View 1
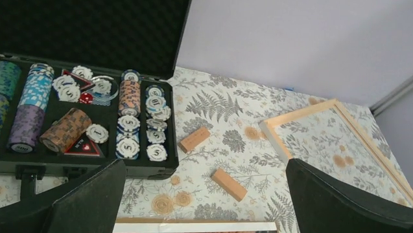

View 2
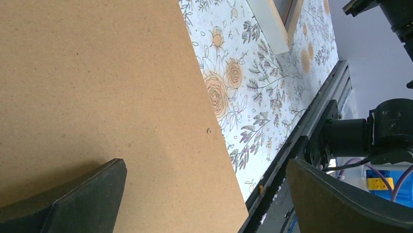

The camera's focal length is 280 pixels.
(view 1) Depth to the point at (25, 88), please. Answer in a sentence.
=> It's 465 mm away.
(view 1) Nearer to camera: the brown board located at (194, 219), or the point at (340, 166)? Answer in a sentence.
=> The nearer one is the brown board located at (194, 219).
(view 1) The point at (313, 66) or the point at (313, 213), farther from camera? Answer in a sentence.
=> I think the point at (313, 66).
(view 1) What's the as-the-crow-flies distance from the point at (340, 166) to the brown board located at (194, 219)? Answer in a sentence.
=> It's about 442 mm.
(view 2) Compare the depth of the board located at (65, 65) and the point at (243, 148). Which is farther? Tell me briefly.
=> The point at (243, 148).
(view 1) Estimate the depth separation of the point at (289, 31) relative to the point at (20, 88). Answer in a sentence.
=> I'd say 197 mm.
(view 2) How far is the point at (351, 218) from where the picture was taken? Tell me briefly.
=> Estimated at 81 mm.
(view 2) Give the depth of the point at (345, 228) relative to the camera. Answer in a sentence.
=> Its depth is about 85 mm.
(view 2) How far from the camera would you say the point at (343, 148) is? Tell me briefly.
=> Approximately 435 mm.
